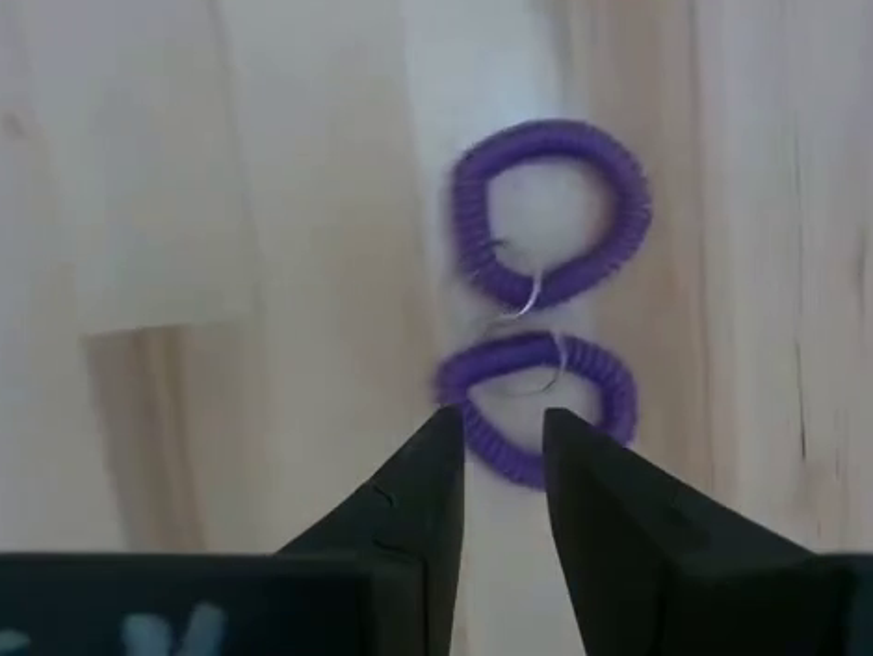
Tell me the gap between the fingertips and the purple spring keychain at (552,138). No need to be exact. That's about 3 in.
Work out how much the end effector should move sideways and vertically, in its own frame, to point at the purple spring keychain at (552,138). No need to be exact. Go 1 in to the right and 2 in up.
